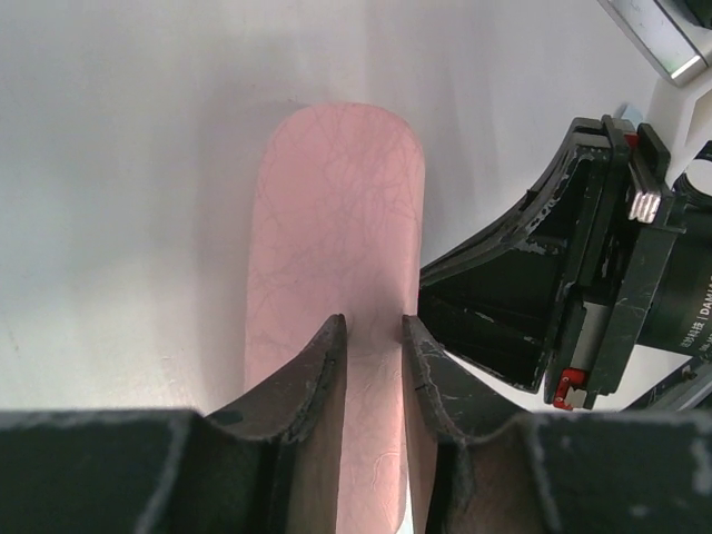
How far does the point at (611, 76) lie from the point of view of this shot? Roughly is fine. It's 31 cm away.
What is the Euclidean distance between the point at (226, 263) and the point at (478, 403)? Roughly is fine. Best guess: 14 cm.
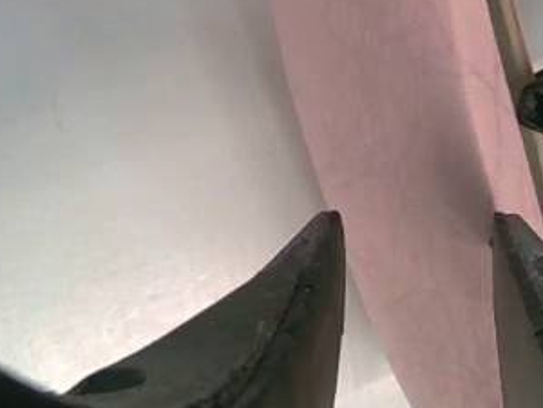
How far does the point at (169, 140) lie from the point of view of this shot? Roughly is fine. It's 20 cm away.
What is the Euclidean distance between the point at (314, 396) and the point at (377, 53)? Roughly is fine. Best guess: 7 cm.
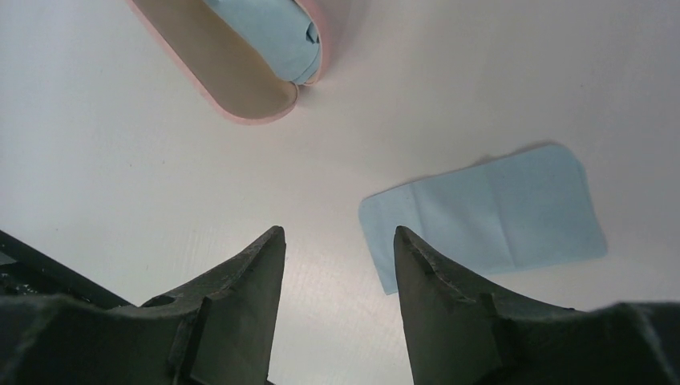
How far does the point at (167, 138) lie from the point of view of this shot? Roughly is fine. It's 29 cm away.
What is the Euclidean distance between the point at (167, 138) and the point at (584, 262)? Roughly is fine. Best guess: 31 cm.
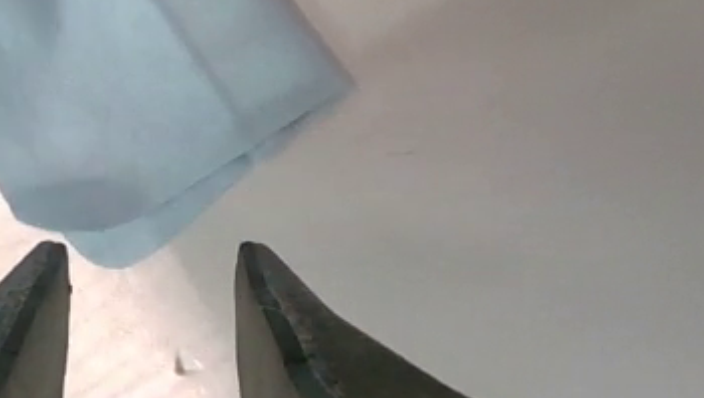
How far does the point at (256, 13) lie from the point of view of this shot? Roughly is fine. It's 17 cm away.
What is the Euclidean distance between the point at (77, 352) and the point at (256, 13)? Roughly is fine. Best guess: 8 cm.
